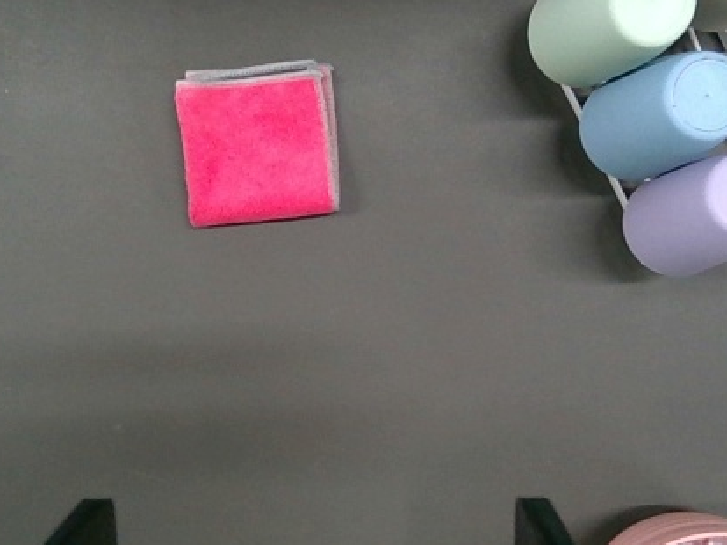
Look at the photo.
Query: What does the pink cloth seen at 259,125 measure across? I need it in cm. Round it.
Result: Approximately 12 cm.
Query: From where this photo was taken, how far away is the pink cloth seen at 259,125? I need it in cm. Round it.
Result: Approximately 53 cm.
